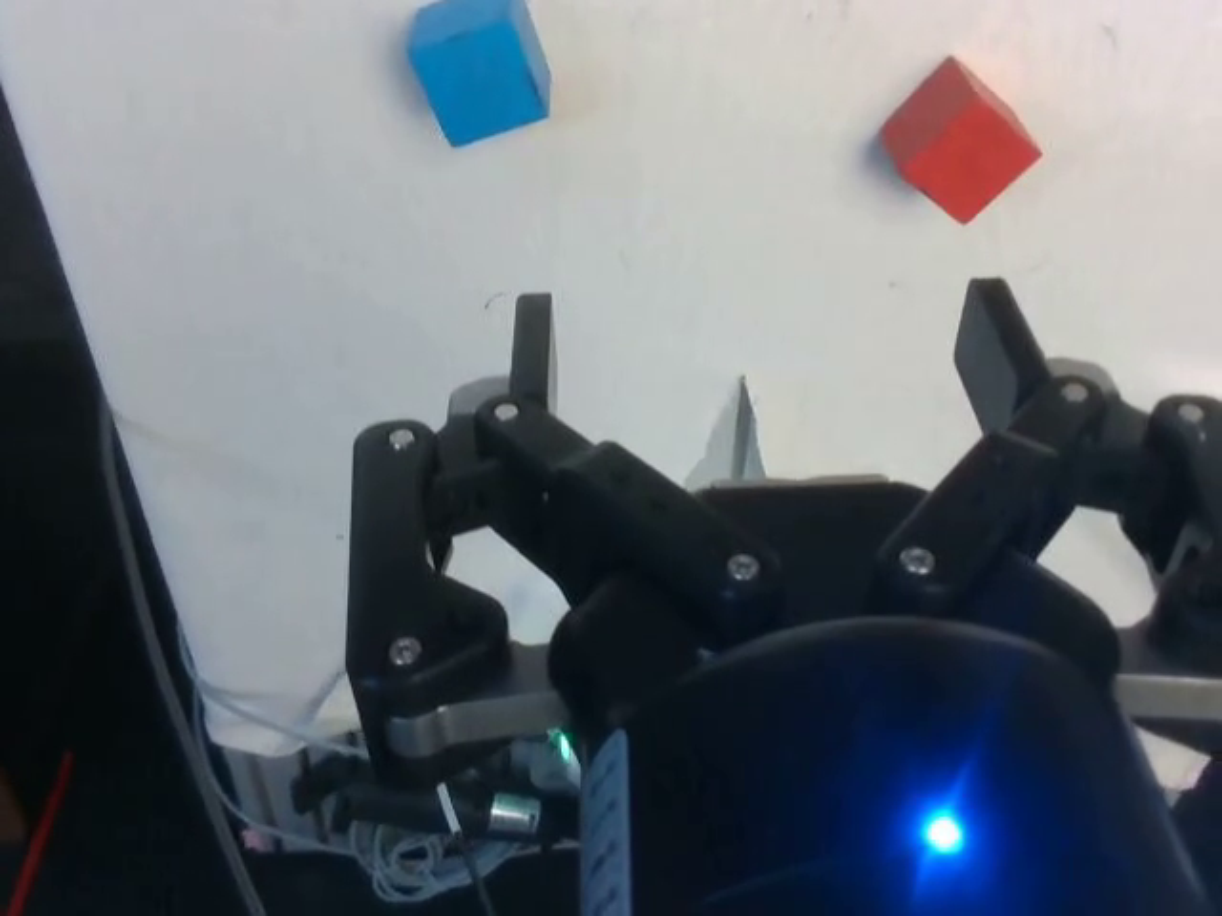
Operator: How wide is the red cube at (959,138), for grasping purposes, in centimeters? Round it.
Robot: Probably around 7 cm.
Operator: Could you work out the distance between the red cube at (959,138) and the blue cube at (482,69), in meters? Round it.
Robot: 0.22 m or so.
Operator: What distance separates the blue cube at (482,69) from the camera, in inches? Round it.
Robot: 20 in.
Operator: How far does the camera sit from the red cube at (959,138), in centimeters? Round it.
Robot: Its depth is about 55 cm.
